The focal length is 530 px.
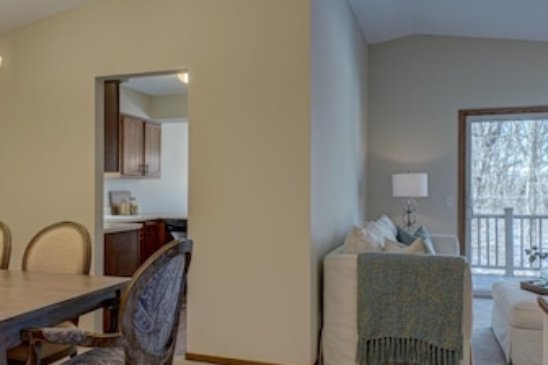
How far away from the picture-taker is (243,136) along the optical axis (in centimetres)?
352

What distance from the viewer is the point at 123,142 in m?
5.62

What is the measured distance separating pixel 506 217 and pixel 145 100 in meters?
4.44

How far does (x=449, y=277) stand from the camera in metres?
3.10

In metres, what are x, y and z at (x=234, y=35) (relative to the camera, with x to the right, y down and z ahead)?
(-0.26, -0.96, 3.61)

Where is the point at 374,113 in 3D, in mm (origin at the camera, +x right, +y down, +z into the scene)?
(1150, -776, 6166)

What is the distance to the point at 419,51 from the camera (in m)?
6.04

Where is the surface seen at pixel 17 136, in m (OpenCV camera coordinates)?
(-2.04, -0.36, 4.30)

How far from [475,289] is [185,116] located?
12.9ft

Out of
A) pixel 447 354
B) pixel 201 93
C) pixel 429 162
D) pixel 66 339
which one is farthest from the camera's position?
pixel 429 162

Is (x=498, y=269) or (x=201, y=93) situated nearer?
(x=201, y=93)

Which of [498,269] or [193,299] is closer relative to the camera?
[193,299]

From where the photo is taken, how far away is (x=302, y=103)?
3.40 metres

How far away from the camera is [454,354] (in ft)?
9.98

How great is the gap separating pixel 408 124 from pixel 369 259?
10.2ft

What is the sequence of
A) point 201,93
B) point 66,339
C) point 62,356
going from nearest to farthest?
1. point 66,339
2. point 62,356
3. point 201,93

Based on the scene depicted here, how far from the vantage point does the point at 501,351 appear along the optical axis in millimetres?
3674

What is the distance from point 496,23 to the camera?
17.0 feet

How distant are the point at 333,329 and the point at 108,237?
2.26 metres

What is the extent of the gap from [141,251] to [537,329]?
377 cm

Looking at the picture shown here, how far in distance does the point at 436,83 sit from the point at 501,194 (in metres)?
1.44

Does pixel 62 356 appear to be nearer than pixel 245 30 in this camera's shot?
Yes

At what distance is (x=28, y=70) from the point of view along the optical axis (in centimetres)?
430
